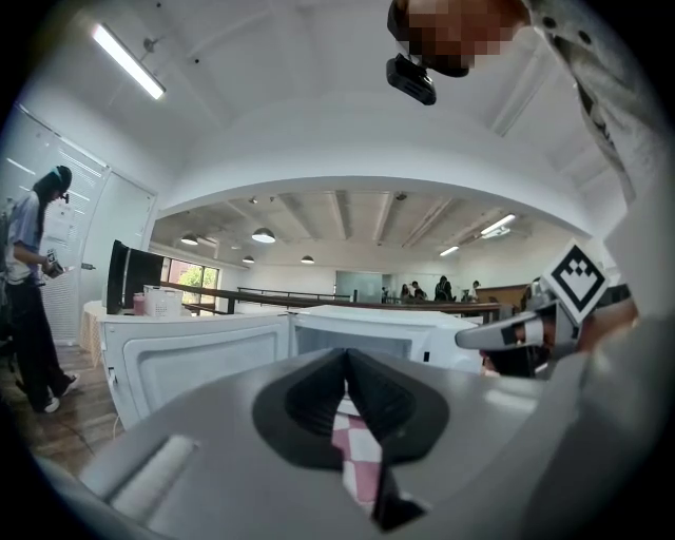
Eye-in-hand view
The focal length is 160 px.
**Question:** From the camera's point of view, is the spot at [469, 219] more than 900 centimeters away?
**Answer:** no

